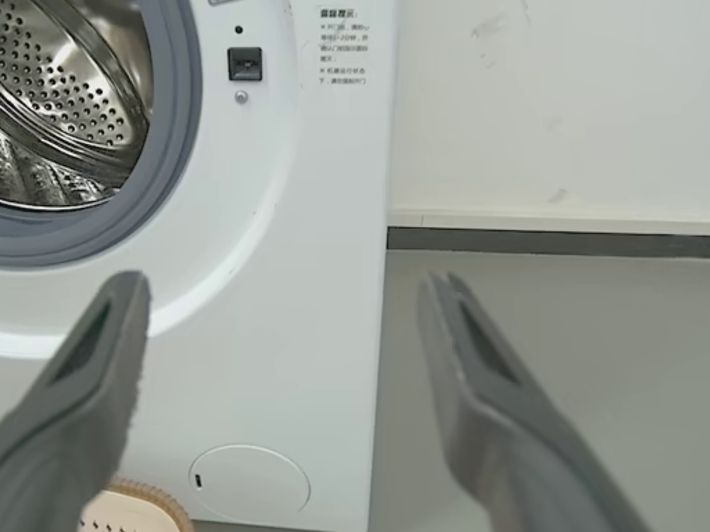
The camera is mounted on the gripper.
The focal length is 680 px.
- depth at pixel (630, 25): 99.2 cm
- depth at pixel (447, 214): 114.2 cm
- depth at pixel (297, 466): 62.1 cm
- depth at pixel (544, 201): 113.3 cm
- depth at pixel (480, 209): 114.3 cm
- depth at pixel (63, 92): 82.2 cm
